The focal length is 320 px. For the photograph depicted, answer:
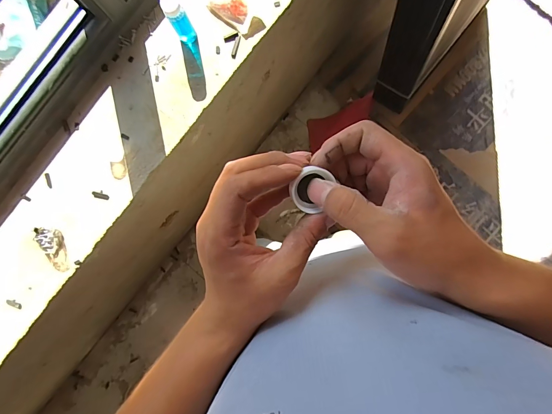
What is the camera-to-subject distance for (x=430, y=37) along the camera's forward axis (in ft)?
2.83

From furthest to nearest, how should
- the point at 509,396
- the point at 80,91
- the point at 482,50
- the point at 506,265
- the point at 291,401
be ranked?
the point at 482,50 → the point at 80,91 → the point at 506,265 → the point at 291,401 → the point at 509,396

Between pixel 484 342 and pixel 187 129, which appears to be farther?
pixel 187 129

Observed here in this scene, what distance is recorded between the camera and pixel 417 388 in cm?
17.3

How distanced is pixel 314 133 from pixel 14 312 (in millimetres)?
1137

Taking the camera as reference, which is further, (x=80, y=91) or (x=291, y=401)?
(x=80, y=91)

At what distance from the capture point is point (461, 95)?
52.09 inches

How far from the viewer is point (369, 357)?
7.81 inches

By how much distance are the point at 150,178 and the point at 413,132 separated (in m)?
1.13

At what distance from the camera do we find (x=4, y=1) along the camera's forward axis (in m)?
1.25

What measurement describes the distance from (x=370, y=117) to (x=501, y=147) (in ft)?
1.74

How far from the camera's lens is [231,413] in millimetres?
191

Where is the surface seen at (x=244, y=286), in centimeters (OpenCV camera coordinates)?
(-2.3, 5.6, 22.8)

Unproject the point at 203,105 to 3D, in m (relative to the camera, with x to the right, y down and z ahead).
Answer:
(-0.146, -0.204, 0.629)

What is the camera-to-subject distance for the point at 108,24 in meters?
0.58

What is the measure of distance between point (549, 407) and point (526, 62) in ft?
5.23

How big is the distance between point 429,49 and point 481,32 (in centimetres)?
61.2

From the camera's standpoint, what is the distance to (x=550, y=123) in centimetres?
130.5

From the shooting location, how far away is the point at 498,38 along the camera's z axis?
1296 mm

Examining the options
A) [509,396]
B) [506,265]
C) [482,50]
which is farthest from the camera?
[482,50]

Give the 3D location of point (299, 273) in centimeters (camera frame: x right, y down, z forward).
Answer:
(1.6, 4.8, 23.2)

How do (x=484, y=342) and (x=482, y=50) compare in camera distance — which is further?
(x=482, y=50)

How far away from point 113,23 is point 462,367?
0.72 meters
